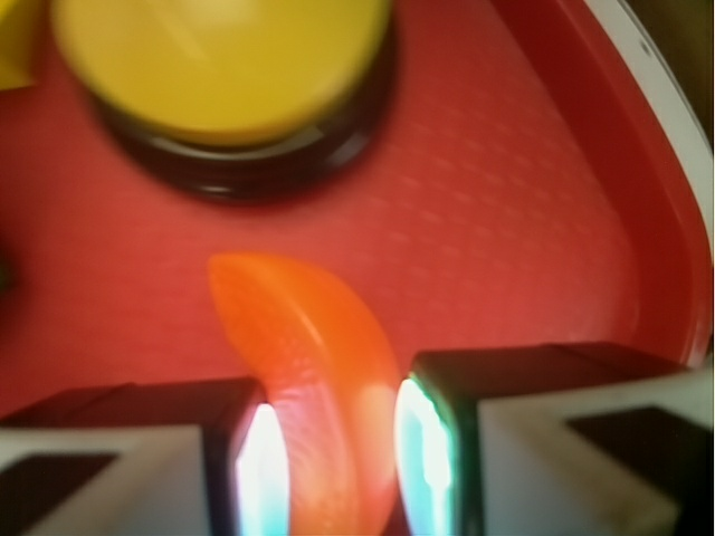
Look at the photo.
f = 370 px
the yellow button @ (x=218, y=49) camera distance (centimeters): 7
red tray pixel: (x=503, y=222)
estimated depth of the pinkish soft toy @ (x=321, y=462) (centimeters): Not in view.
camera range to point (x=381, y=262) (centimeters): 11
